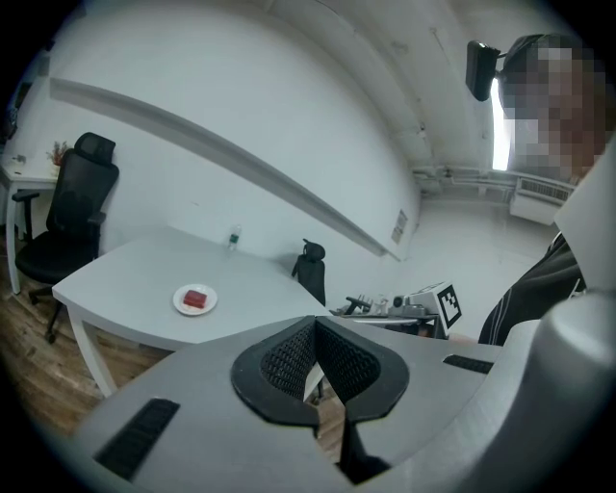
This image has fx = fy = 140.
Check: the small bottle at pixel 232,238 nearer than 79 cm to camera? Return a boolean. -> false
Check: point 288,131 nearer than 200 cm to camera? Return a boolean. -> true
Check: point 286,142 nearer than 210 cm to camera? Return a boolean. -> true
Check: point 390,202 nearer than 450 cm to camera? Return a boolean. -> true
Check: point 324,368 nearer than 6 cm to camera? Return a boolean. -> false
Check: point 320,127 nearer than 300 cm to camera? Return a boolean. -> true
